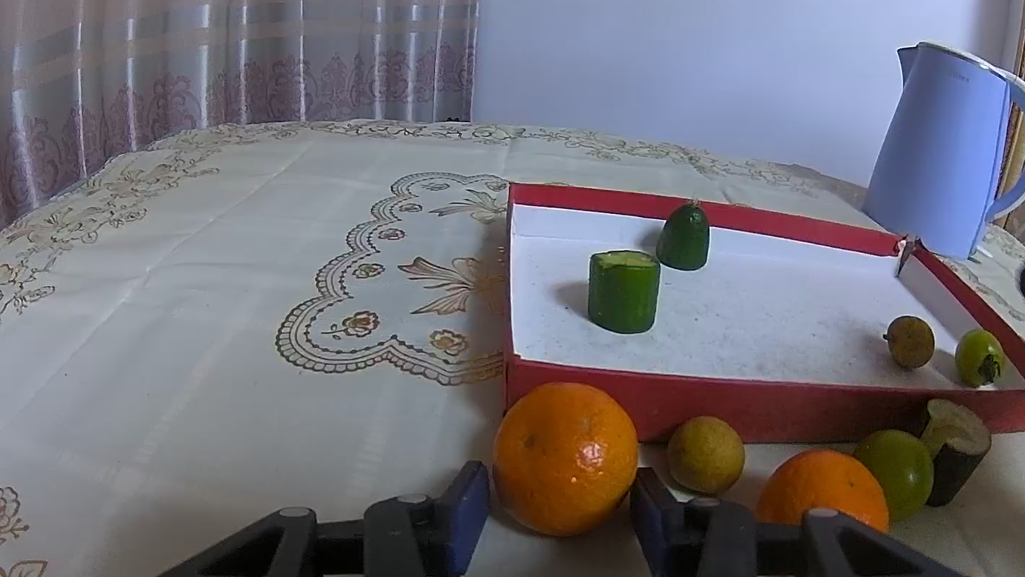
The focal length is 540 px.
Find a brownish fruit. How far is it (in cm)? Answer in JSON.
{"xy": [908, 341], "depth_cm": 25.2}
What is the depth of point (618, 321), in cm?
24.6
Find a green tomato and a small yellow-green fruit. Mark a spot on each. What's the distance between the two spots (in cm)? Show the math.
Green tomato: at (979, 357), depth ≈ 24.3 cm
Small yellow-green fruit: at (705, 453), depth ≈ 16.6 cm
Offset in the image plane ≈ 19.6 cm
Depth offset = 24.3 - 16.6 = 7.7 cm
Straight-line distance = sqrt(offset in the image plane^2 + depth offset^2) = sqrt(19.6^2 + 7.7^2) = 21.1 cm
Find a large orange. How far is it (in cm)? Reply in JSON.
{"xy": [566, 457], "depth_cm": 13.3}
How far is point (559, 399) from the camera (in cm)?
14.3
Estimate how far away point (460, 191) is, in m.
0.399
